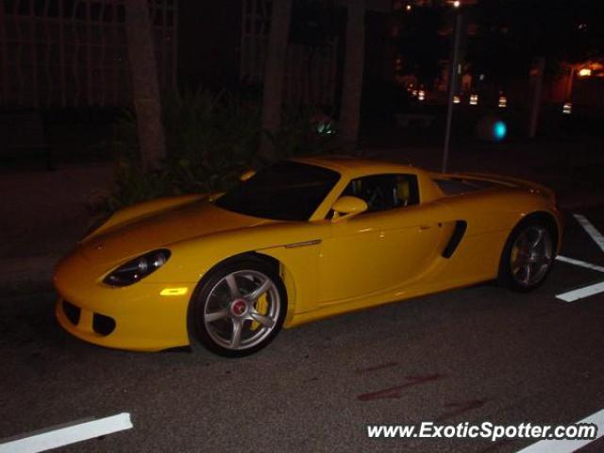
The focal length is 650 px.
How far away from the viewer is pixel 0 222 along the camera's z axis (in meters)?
7.42

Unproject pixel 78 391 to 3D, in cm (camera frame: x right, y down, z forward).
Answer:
(-131, 97, 381)

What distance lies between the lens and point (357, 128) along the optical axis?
9.74 metres

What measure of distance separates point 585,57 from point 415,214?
19.1 metres

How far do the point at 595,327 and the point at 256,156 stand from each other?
474 cm

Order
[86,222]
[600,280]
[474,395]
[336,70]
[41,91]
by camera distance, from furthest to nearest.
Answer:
[336,70], [41,91], [86,222], [600,280], [474,395]

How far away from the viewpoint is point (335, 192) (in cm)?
478

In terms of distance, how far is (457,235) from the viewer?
524 centimetres

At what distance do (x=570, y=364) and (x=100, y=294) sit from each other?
3110mm

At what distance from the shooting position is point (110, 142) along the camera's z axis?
8.61 metres

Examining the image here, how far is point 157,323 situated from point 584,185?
10.3 meters

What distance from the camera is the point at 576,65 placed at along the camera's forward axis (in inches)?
965

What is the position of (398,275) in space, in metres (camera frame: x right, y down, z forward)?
(0.74, 0.37, 4.95)

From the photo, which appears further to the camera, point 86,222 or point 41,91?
point 41,91

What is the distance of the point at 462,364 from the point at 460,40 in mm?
5814

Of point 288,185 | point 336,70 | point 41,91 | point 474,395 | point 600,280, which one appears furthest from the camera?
point 336,70

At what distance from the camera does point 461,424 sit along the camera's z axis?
3561 millimetres

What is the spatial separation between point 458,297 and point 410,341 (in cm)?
119

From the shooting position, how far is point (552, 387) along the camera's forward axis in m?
4.02

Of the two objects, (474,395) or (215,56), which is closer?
(474,395)

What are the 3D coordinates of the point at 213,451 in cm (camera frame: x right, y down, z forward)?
(-44, 111, 321)

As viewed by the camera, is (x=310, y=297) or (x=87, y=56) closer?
(x=310, y=297)

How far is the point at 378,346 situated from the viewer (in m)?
4.59
